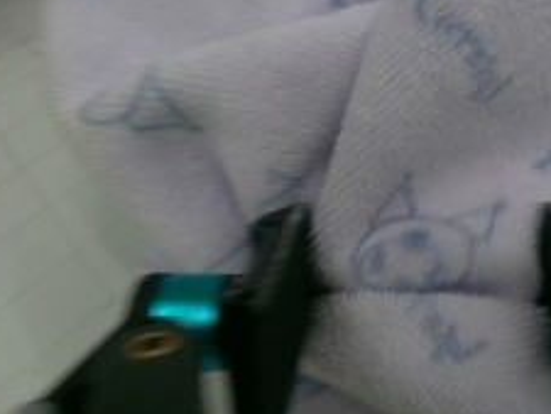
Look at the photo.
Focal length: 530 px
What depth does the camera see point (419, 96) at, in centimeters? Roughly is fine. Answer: 11 centimeters
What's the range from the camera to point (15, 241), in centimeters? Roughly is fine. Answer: 15 centimeters
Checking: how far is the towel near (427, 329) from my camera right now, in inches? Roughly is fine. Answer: 4 inches
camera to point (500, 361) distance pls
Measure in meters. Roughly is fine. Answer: 0.09 meters
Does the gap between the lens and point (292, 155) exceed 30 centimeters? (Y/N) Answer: N
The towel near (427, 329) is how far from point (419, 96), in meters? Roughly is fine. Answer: 0.05 meters
